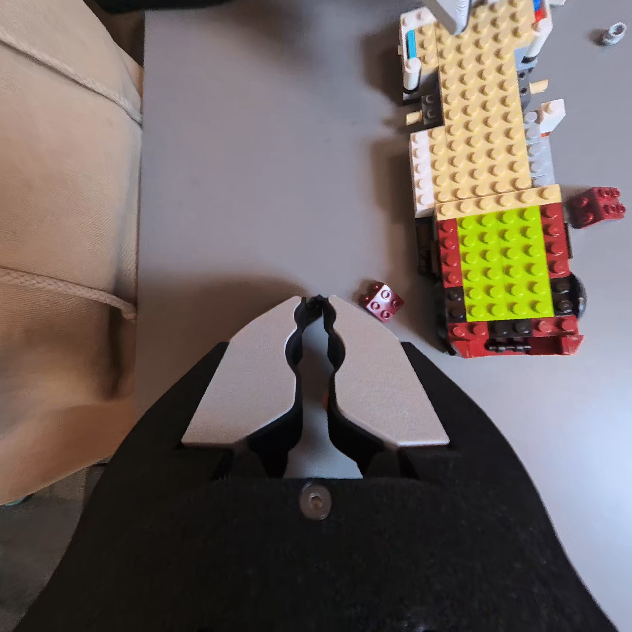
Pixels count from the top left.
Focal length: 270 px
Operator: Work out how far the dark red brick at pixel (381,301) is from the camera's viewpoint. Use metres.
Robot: Measured from the camera, the dark red brick at pixel (381,301) is 0.143 metres away.
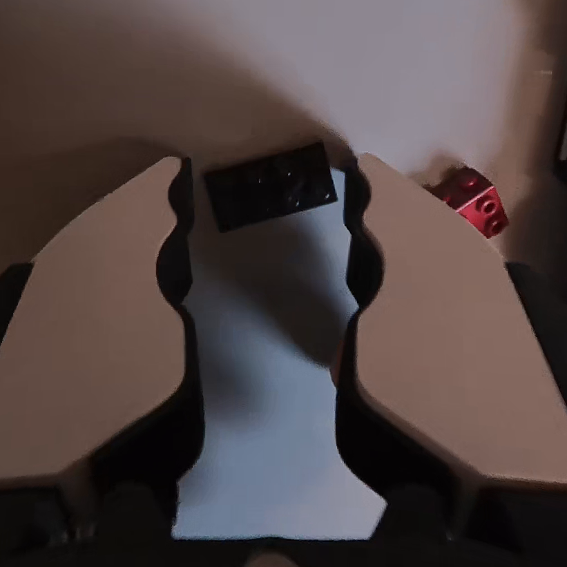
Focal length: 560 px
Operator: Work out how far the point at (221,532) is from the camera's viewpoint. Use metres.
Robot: Measured from the camera, the point at (221,532) is 0.168 metres away.
